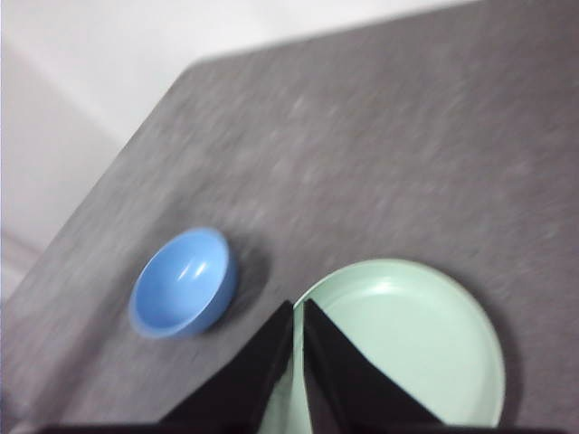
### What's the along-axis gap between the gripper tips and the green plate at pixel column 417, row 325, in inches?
Something like 7.8in.

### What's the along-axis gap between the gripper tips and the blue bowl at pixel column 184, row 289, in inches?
Something like 13.7in.

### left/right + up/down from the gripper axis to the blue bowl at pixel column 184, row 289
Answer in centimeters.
The in-plane displacement from the gripper axis to the blue bowl at pixel column 184, row 289 amounts to 14.4cm to the left and 20.5cm down.

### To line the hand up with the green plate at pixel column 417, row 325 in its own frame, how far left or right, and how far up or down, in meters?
Move the gripper 0.106m to the right and 0.149m down.

